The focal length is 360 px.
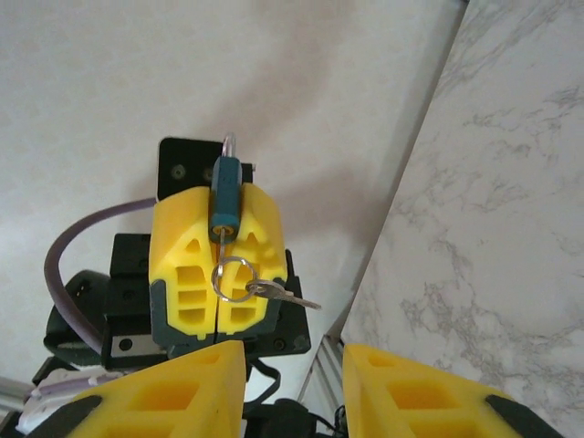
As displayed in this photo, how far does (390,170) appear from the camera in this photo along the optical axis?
718 mm

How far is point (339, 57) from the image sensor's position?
686mm

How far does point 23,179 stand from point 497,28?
791 millimetres

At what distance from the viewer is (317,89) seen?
685 mm

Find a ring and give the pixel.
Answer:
(234, 278)

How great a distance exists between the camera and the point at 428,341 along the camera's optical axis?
396 millimetres

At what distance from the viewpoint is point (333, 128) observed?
0.69 metres

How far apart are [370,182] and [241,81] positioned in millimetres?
312

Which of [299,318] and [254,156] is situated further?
[254,156]

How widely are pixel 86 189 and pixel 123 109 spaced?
157mm

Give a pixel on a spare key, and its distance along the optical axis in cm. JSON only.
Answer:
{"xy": [285, 295], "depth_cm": 14.4}

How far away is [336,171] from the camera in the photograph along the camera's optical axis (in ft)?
2.30

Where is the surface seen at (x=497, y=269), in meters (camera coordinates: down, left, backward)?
(0.045, -0.194, -0.335)

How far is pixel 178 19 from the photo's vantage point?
639mm

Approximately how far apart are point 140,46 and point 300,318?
0.64 metres

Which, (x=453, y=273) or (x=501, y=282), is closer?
(x=501, y=282)

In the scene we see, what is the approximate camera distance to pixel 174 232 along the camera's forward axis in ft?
0.41

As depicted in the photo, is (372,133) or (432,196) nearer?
(432,196)

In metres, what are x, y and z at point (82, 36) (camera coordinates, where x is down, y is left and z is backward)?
(-0.322, 0.363, -0.618)
